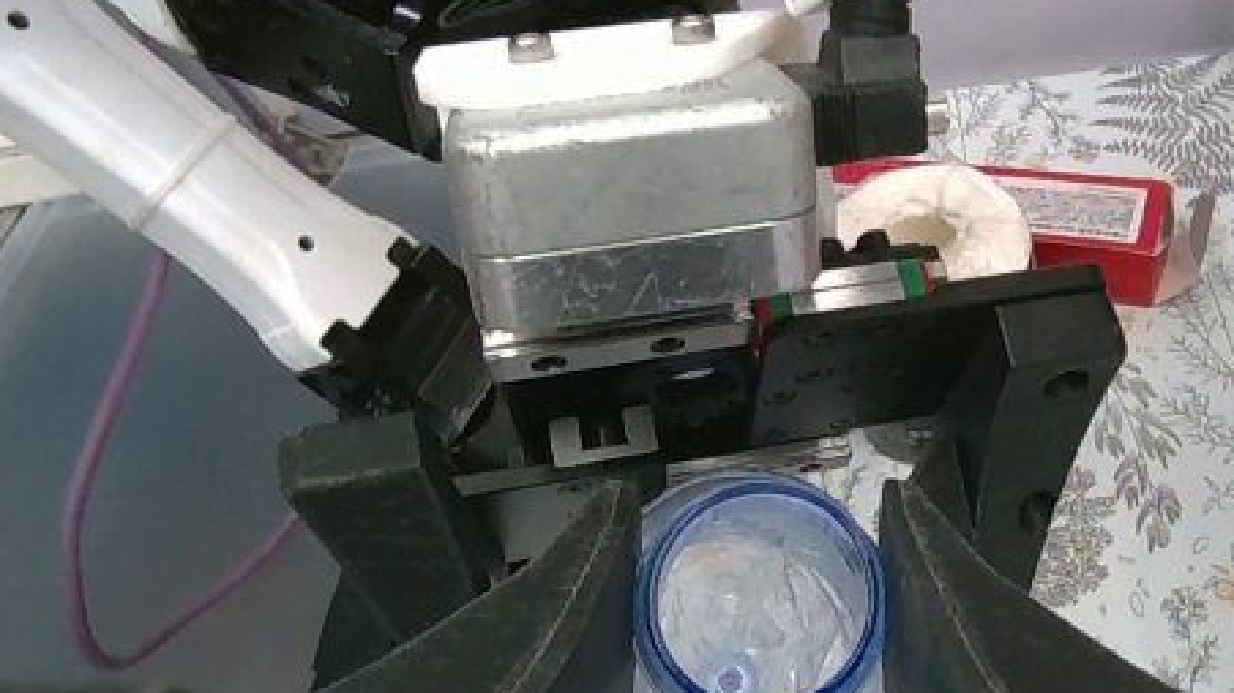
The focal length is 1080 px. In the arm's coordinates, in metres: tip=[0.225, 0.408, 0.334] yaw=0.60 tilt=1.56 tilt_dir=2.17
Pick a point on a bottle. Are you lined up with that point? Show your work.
Bottle: at (760, 582)
Spot straight below the gripper: (766, 507)
Gap right in the picture ≈ 0.000 m
Gap up in the picture ≈ -0.013 m
Picture right, in the arm's axes = (cos(yaw), sin(yaw)) = (cos(0.60), sin(0.60)) = (0.825, 0.565)
Picture up, in the arm's axes = (-sin(yaw), cos(yaw)) = (-0.565, 0.825)
Move = gap right × picture right + gap up × picture up = 0.000 × (0.825, 0.565) + (-0.013) × (-0.565, 0.825) = (0.007, -0.011) m
New position = tip + move = (0.225, 0.408) + (0.007, -0.011) = (0.232, 0.397) m
Length of the move = √(0.007² + (-0.011)²) = 0.013 m
Lined up (within 0.02 m)? 0.013 < 0.02, so yes
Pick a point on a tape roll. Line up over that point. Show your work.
Tape roll: at (943, 205)
Spot straight below the gripper: (766, 507)
Gap right in the picture ≈ 0.027 m
Gap up in the picture ≈ 0.266 m
Picture right, in the arm's axes = (cos(yaw), sin(yaw)) = (cos(0.60), sin(0.60)) = (0.825, 0.565)
Picture up, in the arm's axes = (-sin(yaw), cos(yaw)) = (-0.565, 0.825)
Move = gap right × picture right + gap up × picture up = 0.027 × (0.825, 0.565) + 0.266 × (-0.565, 0.825) = (-0.128, 0.235) m
New position = tip + move = (0.225, 0.408) + (-0.128, 0.235) = (0.097, 0.643) m
Length of the move = √((-0.128)² + 0.235²) = 0.268 m
Lined up before moving (within 0.02 m)? 0.268 ≥ 0.02, so no
